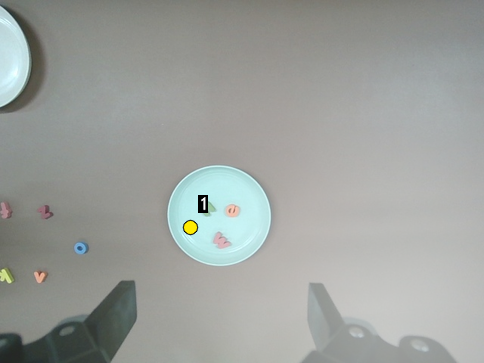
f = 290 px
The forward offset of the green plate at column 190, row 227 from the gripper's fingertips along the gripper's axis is 41.9 cm.
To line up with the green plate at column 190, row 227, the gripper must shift left.
